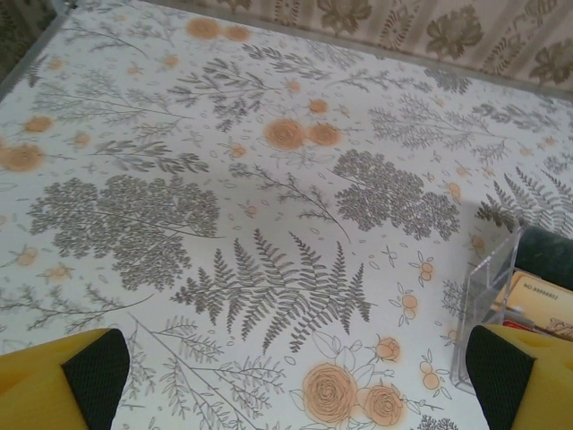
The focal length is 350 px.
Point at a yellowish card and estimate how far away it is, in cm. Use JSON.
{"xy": [541, 300], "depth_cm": 24.2}
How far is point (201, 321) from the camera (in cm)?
26.6
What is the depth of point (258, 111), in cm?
36.7
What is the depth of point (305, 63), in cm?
40.9
